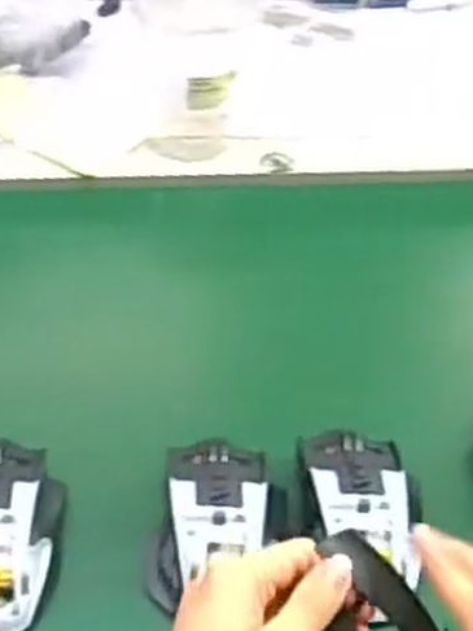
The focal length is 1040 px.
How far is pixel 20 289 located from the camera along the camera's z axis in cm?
89.4

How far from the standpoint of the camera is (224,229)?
93.0 cm

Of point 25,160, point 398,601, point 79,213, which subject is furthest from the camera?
point 79,213

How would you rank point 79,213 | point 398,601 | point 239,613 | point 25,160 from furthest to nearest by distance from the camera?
point 79,213 → point 25,160 → point 398,601 → point 239,613

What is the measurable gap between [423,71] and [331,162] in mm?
175

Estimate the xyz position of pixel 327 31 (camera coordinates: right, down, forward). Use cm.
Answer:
(8.4, -26.7, 98.1)

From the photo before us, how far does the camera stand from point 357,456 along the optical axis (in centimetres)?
59.6

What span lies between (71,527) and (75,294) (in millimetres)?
206

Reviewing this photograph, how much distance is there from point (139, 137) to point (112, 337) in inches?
7.68

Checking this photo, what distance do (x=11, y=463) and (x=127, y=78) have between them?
42.5 centimetres

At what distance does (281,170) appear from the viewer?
0.826 meters

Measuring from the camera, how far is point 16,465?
0.567 m

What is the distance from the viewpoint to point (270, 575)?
17.04 inches

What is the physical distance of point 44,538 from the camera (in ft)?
1.773

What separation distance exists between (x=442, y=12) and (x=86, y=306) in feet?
1.506

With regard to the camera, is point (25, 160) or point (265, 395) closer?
point (25, 160)

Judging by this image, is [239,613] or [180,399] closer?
[239,613]

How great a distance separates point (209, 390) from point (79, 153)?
10.19 inches

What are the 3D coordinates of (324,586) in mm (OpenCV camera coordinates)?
(36, 112, 432)

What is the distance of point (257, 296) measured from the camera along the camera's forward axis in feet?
3.088

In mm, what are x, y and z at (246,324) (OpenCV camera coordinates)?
(9, 8, 944)

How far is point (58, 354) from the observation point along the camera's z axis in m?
0.911

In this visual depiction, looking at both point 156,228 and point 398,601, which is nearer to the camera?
point 398,601
